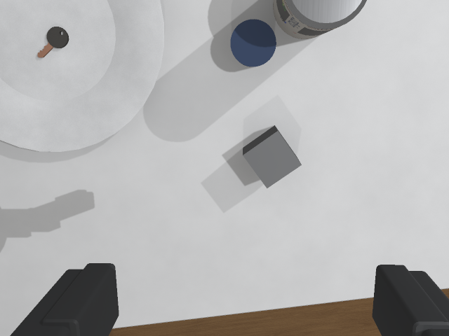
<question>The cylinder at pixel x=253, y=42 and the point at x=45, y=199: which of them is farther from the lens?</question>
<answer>The point at x=45, y=199 is deeper.</answer>
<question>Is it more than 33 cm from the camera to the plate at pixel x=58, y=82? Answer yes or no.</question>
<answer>yes</answer>
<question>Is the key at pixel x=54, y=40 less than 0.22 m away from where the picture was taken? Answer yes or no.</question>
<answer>no</answer>
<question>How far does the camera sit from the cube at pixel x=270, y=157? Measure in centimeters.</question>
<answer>The cube at pixel x=270, y=157 sits about 42 cm away.</answer>
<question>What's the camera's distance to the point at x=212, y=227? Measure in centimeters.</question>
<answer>It's 49 cm away.</answer>
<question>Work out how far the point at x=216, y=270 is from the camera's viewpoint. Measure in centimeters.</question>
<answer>Its depth is about 50 cm.</answer>
